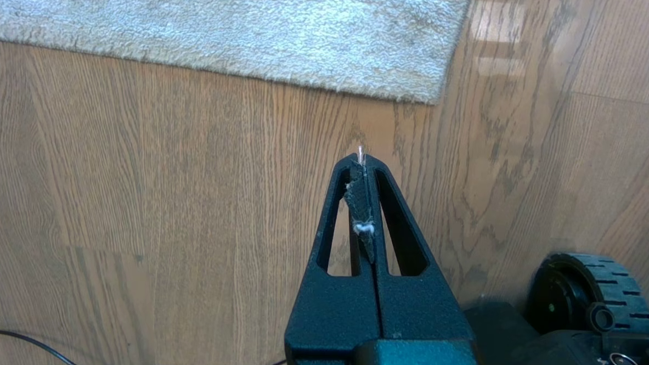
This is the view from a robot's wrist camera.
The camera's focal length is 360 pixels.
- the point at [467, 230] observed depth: 498 millimeters
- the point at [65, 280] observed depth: 560 millimeters
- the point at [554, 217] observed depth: 485 millimeters
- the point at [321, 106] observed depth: 435 millimeters
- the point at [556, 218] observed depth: 485 millimeters
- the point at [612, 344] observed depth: 338 millimeters
